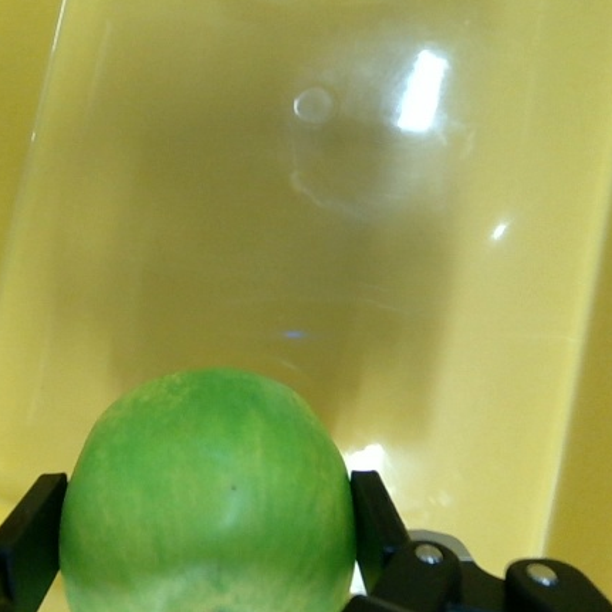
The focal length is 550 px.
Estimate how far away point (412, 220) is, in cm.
19.6
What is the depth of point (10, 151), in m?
0.209
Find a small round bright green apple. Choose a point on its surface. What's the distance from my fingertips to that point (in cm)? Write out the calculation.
Where the fingertips would meet: pixel (209, 487), depth: about 16.4 cm
Small round bright green apple: pixel (209, 501), depth: about 12.0 cm
Forward = object depth - fingertip depth = 12.0 - 16.4 = -4.4 cm
Right of the fingertips: about 0.3 cm
Down from the fingertips: about -1.3 cm
Straight-line distance = sqrt(forward^2 + right^2 + down^2) = sqrt((-4.4)^2 + 0.3^2 + (-1.3)^2) = 4.6 cm
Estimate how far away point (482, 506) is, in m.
0.188
